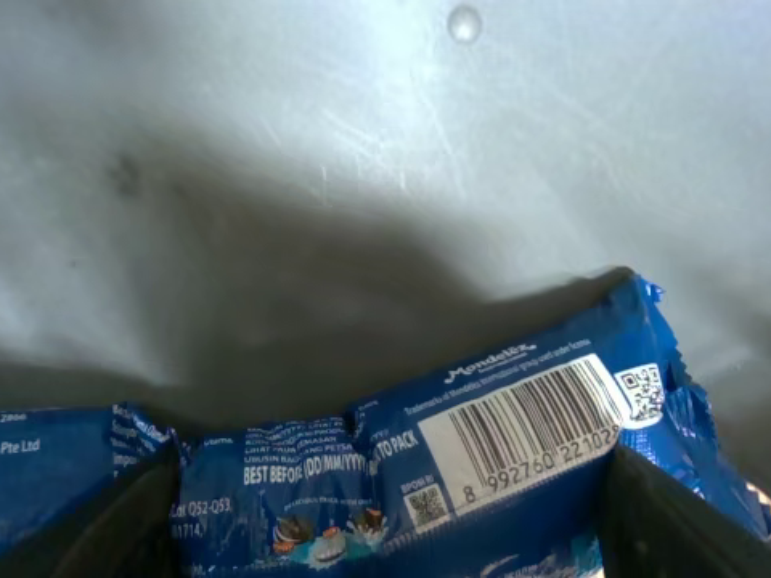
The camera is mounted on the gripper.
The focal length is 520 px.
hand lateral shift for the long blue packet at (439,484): 0.4 in right.
